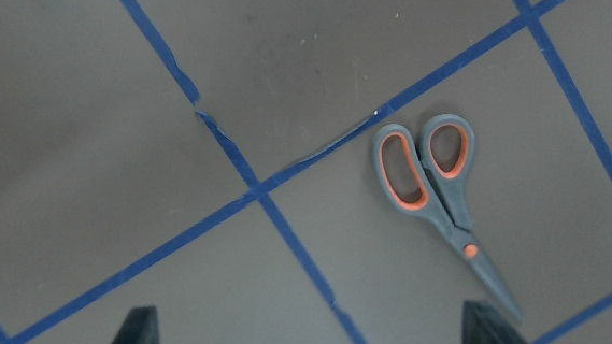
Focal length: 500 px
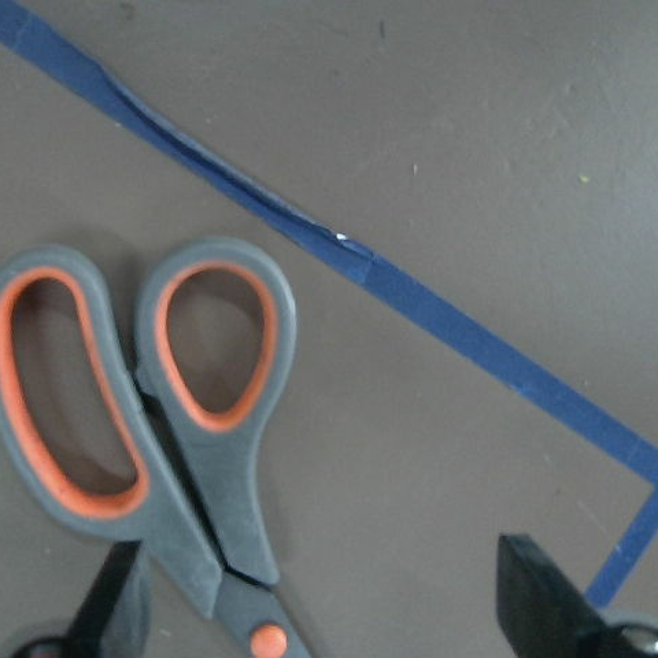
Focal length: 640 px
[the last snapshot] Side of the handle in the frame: left.
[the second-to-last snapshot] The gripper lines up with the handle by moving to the right.
